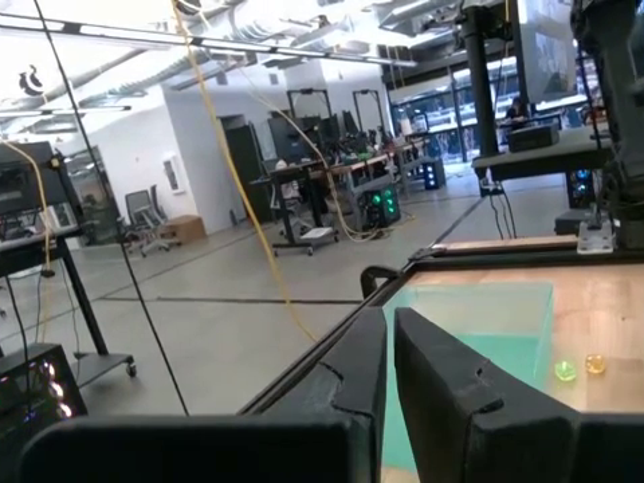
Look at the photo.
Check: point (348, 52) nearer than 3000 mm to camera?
no
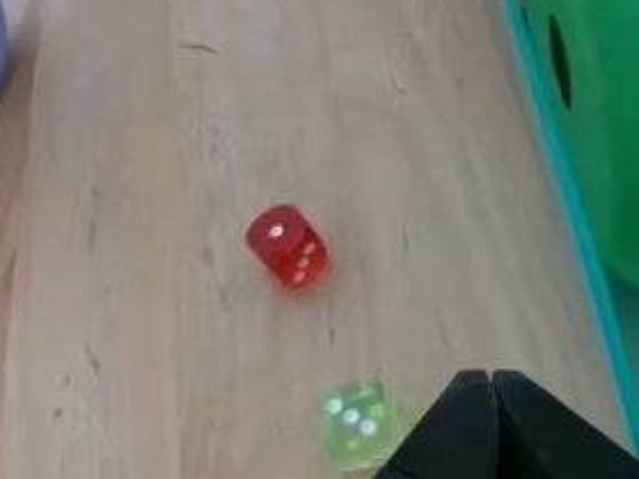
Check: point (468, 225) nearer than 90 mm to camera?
no
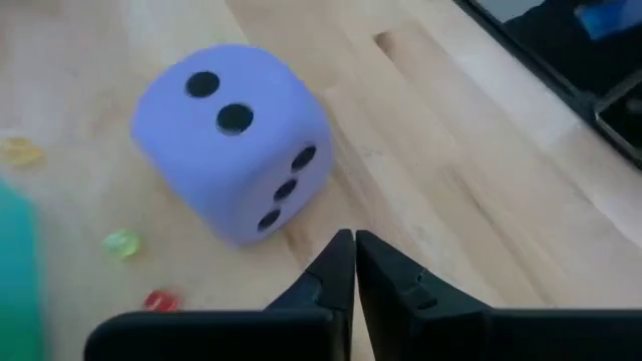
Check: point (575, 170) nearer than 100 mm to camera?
no
